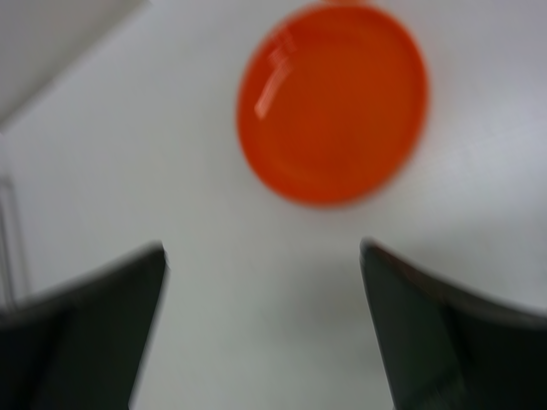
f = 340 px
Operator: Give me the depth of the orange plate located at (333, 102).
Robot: 0.256 meters.
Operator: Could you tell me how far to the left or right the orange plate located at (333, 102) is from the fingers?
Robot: Right by 0.051 meters.
